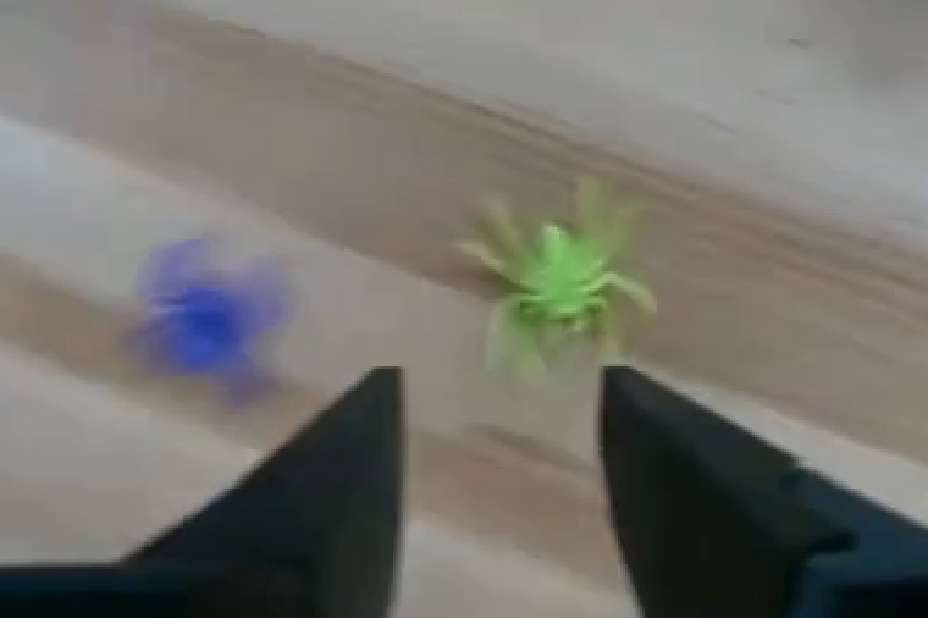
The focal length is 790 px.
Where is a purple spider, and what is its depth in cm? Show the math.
Position in the image: (218, 311)
Opposite edges: (142, 288), (262, 336)
Size in pixels = √((262 − 142)² + (336 − 288)²) = 129 px
Actual size ≈ 2.5 cm
Depth = focal length × actual size / size in pixels = 790 × 2.5 / 129 = 15.3 cm
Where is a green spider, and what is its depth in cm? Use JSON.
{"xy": [555, 267], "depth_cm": 14.2}
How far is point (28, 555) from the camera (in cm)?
16.3
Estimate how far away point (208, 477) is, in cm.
15.6
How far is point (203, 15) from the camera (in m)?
0.143
